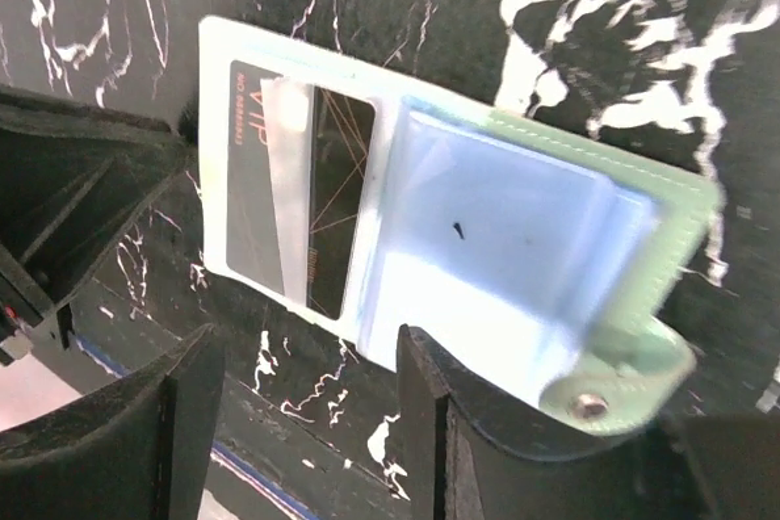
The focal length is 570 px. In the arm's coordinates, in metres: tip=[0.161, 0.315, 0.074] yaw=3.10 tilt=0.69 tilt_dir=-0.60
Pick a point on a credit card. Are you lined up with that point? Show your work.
Credit card: at (285, 200)
Going straight down, the gripper lands at: (398, 262)
Offset right in the picture ≈ -0.045 m
Offset up in the picture ≈ 0.011 m
Picture right, in the arm's axes = (cos(yaw), sin(yaw)) = (cos(3.10), sin(3.10)) = (-0.999, 0.042)
Picture up, in the arm's axes = (-sin(yaw), cos(yaw)) = (-0.042, -0.999)
Move = offset right × picture right + offset up × picture up = -0.045 × (-0.999, 0.042) + 0.011 × (-0.042, -0.999) = (0.044, -0.013) m
Target = tip + move = (0.161, 0.315) + (0.044, -0.013) = (0.205, 0.302) m
Distance to move = √(0.044² + (-0.013)²) = 0.046 m
Lined up (within 0.02 m)? 0.046 ≥ 0.02, so no
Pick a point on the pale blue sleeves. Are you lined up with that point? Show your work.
Pale blue sleeves: at (495, 246)
Going straight down, the gripper lands at: (398, 262)
Offset right in the picture ≈ 0.030 m
Offset up in the picture ≈ 0.015 m
Picture right, in the arm's axes = (cos(yaw), sin(yaw)) = (cos(3.10), sin(3.10)) = (-0.999, 0.042)
Picture up, in the arm's axes = (-sin(yaw), cos(yaw)) = (-0.042, -0.999)
Move = offset right × picture right + offset up × picture up = 0.030 × (-0.999, 0.042) + 0.015 × (-0.042, -0.999) = (-0.031, -0.014) m
Target = tip + move = (0.161, 0.315) + (-0.031, -0.014) = (0.130, 0.301) m
Distance to move = √((-0.031)² + (-0.014)²) = 0.034 m
Lined up (within 0.02 m)? 0.034 ≥ 0.02, so no
